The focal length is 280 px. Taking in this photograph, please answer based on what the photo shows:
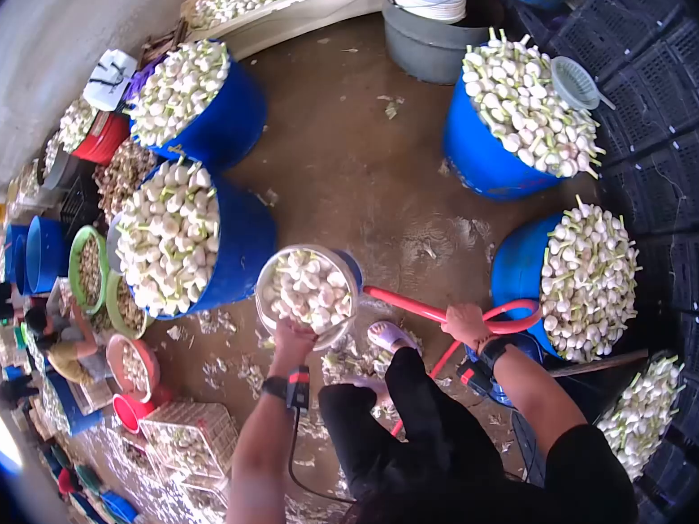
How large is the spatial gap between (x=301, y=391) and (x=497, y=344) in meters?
0.322

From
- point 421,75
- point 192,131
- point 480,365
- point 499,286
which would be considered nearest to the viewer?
point 480,365

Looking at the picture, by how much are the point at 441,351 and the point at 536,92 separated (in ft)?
3.824

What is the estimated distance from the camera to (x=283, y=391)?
0.385 meters

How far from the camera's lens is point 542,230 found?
89.7cm

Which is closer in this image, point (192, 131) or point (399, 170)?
point (192, 131)

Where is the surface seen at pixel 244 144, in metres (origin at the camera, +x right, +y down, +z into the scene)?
(-0.535, -0.592, 1.234)

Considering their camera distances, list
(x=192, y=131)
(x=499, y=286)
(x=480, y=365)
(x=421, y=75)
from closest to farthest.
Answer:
(x=480, y=365), (x=192, y=131), (x=499, y=286), (x=421, y=75)

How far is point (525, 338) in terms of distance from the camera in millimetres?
786

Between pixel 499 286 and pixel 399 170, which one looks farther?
pixel 399 170

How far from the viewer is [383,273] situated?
1213 millimetres

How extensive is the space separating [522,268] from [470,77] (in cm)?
71.0

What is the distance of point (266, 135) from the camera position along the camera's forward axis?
128.9cm

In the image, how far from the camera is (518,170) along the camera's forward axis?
76.1 centimetres

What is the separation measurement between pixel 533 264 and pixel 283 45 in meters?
1.774

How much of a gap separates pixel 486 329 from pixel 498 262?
0.760 meters

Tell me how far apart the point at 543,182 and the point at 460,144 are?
1.281 feet

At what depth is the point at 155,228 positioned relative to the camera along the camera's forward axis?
0.771 metres

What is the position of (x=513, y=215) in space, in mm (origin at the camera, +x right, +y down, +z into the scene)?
(793, -216, 1148)

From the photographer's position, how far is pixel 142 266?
0.802 meters

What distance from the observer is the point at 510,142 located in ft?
2.265

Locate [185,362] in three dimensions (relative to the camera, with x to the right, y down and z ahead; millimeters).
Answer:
(-997, 630, 1389)

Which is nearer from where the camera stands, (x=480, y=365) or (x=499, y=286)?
(x=480, y=365)
